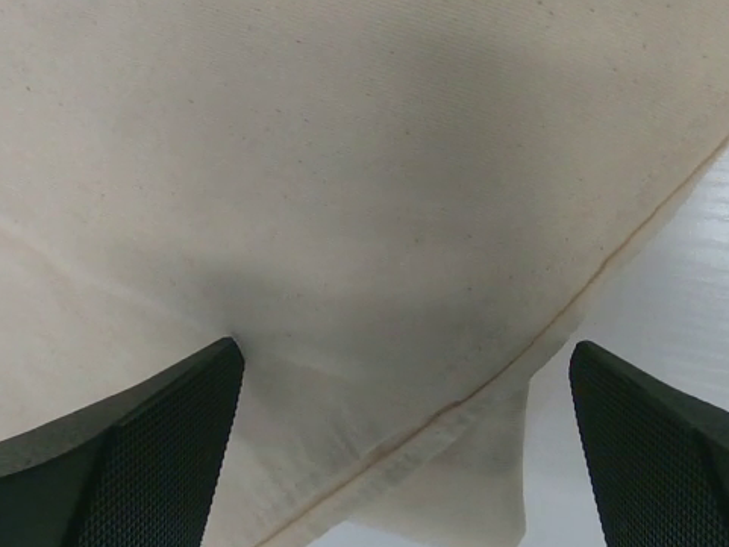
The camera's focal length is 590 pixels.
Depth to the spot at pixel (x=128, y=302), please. Roughly 7.8in.
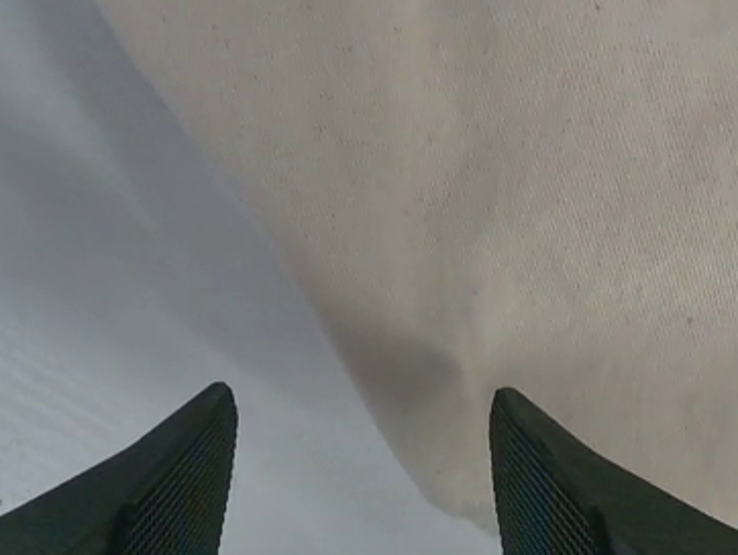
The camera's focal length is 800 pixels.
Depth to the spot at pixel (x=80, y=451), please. Roughly 8.6in.
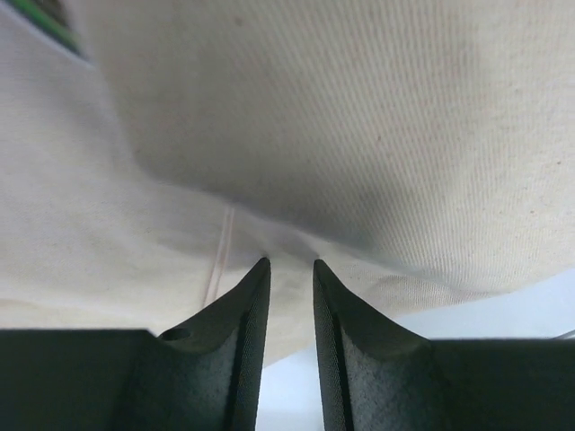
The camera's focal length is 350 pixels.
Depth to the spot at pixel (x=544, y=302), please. Roughly 9.4in.
